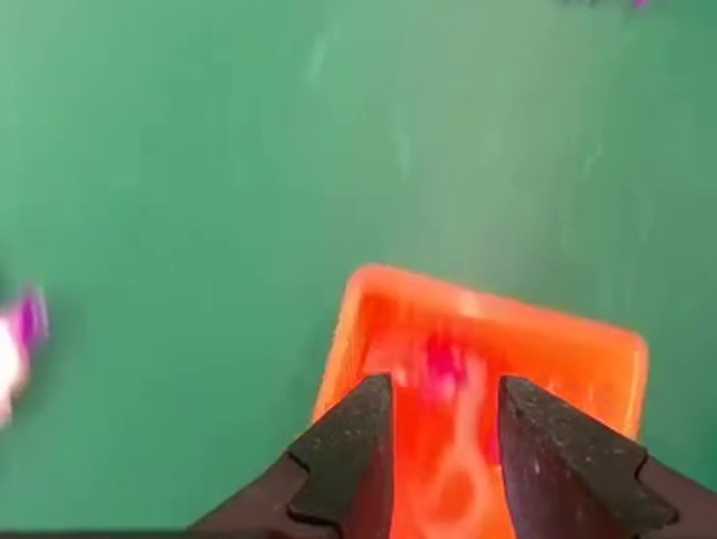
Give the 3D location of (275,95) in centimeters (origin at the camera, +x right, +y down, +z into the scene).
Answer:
(-3.7, -8.0, 29.0)

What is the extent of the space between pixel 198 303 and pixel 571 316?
16.8 centimetres

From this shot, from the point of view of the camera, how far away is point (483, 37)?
302 millimetres

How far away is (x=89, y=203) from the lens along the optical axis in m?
0.277

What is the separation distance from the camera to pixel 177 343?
270 mm

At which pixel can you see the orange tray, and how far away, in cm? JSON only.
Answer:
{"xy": [579, 374], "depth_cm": 25.2}

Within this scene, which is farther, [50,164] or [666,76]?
[666,76]

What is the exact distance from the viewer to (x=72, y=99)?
28.4 centimetres

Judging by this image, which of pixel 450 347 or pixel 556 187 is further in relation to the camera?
pixel 556 187

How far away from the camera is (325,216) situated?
283 mm

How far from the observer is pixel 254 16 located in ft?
0.971

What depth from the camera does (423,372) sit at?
0.270m

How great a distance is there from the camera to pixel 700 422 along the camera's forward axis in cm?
27.8

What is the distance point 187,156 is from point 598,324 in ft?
0.662

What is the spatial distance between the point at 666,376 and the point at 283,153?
204 mm

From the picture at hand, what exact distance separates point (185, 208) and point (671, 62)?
24.7 centimetres

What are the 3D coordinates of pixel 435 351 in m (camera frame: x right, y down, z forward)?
(0.034, 0.036, 0.270)

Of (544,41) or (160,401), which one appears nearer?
(160,401)
